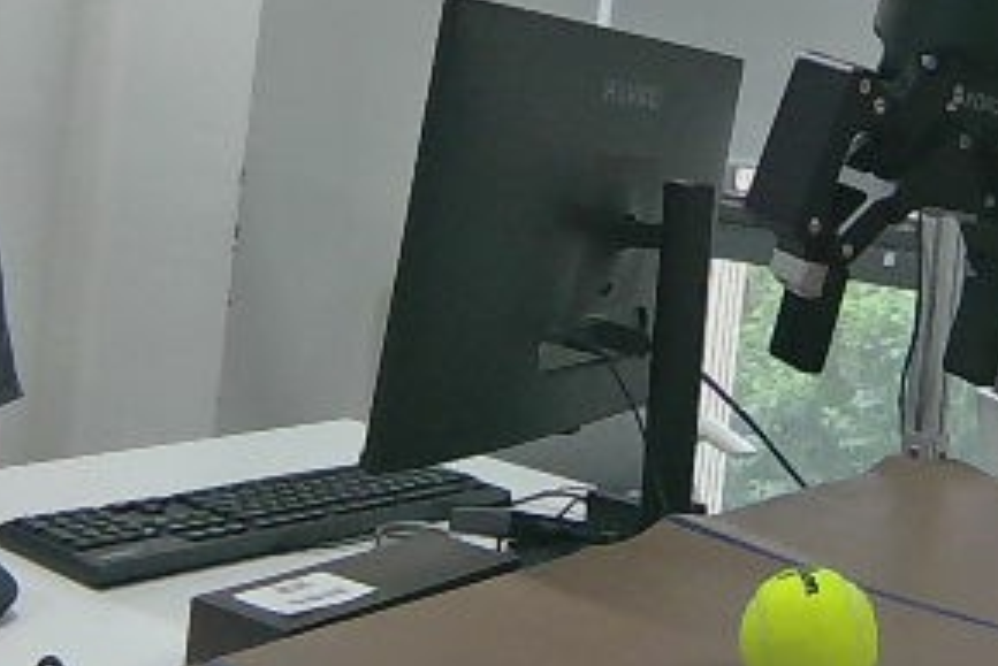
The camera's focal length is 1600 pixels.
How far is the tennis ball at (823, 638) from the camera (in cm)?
77.0
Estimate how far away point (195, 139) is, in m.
2.382
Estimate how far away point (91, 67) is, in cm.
249.6
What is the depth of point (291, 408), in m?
2.459
